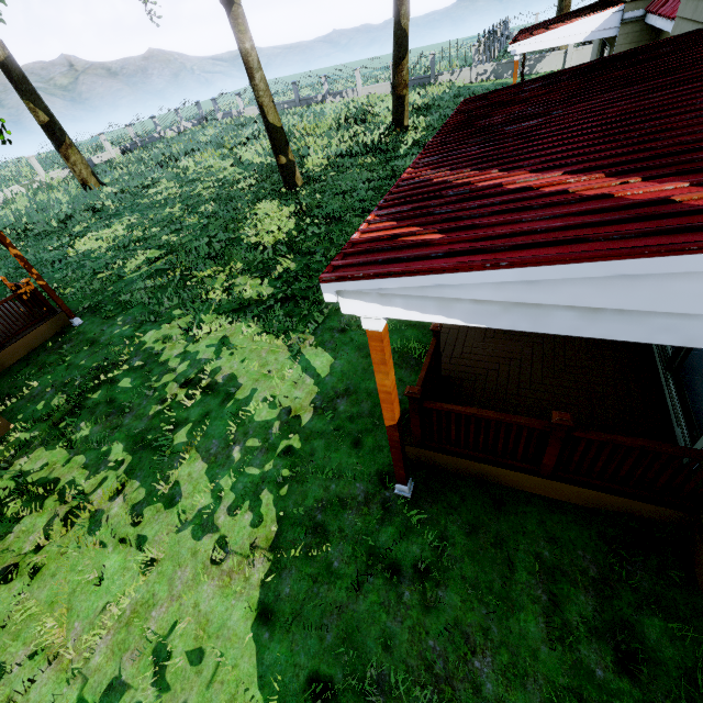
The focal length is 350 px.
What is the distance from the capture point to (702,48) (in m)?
3.96

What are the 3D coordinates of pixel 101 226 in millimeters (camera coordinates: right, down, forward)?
(-11419, -5697, 16062)

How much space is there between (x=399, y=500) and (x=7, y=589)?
17.0 ft

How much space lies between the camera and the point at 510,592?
3.55 meters

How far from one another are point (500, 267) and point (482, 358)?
3.74 meters

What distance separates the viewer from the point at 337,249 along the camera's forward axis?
32.5 ft

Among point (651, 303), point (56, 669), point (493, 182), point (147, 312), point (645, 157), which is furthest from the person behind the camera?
point (147, 312)

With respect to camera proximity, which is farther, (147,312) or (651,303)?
(147,312)

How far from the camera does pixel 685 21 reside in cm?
560

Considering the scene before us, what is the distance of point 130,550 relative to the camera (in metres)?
4.55

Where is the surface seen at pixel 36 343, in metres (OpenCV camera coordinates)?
(-8.13, -0.21, 9.08)

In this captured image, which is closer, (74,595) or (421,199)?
(421,199)

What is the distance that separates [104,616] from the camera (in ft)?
13.2

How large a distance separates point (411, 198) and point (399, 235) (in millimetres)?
759

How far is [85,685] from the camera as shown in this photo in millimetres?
3625

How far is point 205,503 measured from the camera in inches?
193

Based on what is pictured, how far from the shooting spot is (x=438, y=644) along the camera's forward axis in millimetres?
3355

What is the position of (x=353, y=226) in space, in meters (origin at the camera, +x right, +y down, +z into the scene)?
(0.05, -3.91, 11.03)

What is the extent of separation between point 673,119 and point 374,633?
5.16m

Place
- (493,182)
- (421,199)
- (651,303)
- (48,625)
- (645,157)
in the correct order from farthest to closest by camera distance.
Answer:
1. (48,625)
2. (421,199)
3. (493,182)
4. (645,157)
5. (651,303)

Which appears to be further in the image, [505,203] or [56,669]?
[56,669]

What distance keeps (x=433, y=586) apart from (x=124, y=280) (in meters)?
12.0

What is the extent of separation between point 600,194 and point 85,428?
8102mm
